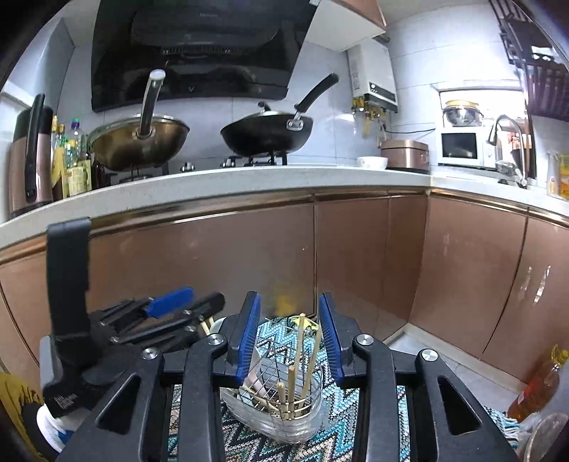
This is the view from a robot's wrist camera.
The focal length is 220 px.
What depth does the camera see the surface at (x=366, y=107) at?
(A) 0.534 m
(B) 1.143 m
B

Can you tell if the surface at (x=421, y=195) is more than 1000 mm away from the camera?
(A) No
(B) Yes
A

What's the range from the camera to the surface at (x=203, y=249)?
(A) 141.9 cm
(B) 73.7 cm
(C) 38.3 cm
C

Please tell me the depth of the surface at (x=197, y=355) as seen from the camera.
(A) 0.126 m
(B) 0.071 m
B

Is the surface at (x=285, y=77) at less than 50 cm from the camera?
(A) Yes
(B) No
B

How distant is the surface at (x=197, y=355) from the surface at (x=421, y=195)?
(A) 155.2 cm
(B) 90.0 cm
B

